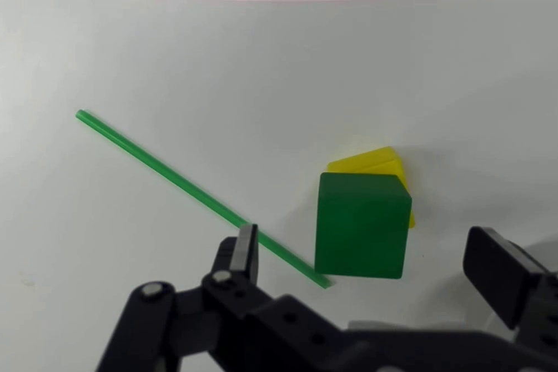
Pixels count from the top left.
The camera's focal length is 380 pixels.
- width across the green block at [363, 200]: 4.8 cm
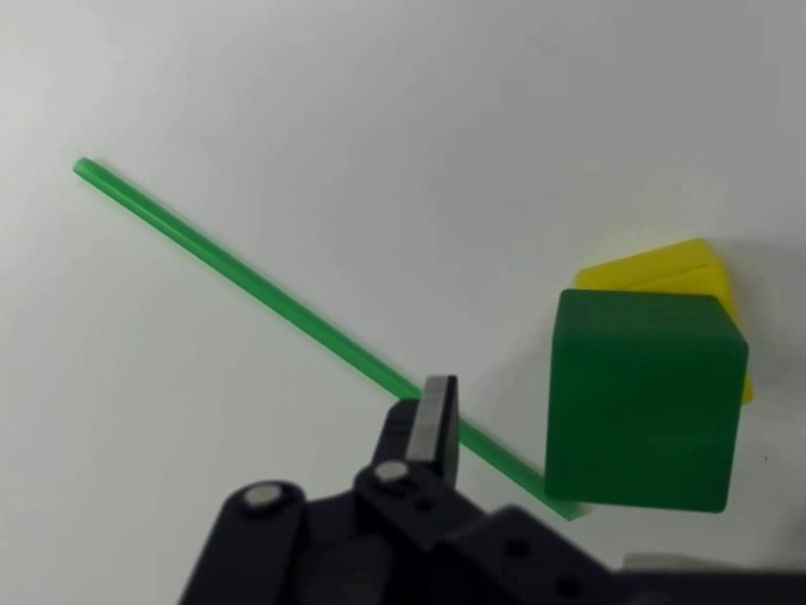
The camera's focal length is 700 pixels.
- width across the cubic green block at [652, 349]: 4.9 cm
